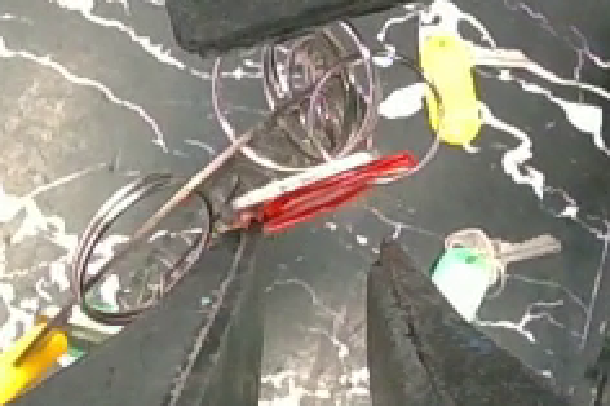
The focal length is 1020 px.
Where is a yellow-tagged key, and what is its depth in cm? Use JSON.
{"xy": [448, 60], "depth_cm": 43.9}
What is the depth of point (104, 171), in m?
0.382
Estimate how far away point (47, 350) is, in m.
0.351
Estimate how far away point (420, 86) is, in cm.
43.2
